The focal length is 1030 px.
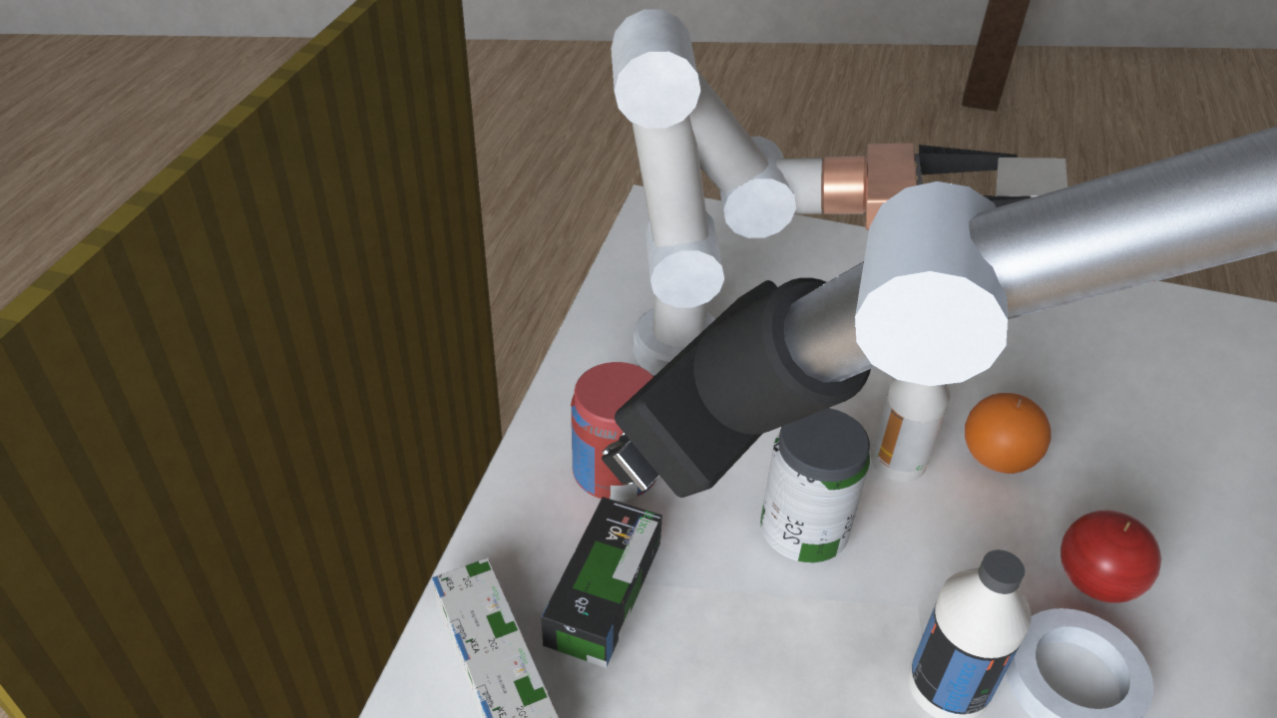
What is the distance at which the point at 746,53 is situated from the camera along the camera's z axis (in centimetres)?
307.5

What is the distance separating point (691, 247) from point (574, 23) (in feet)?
7.404

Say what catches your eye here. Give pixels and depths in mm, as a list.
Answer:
- jar (815, 486): 874 mm
- bottle (971, 638): 762 mm

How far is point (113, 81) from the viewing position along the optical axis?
9.332 feet

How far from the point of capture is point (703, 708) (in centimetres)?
84.2

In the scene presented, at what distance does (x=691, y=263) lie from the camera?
40.02 inches

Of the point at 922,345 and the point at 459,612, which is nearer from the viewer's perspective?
the point at 922,345

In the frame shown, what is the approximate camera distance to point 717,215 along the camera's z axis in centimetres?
135.0

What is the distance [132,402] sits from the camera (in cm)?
83.8

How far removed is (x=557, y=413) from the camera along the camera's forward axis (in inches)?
42.56

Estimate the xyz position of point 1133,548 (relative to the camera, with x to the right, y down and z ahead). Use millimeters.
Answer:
(426, 163, 883)

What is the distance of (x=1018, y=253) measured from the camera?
352 mm

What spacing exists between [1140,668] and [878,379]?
39.5cm

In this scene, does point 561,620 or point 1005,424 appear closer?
point 561,620

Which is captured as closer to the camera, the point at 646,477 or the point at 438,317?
the point at 646,477

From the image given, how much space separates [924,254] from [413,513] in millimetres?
1259

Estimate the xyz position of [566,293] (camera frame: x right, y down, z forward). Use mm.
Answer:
(-157, -142, 2232)

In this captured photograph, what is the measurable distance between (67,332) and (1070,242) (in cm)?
69.4
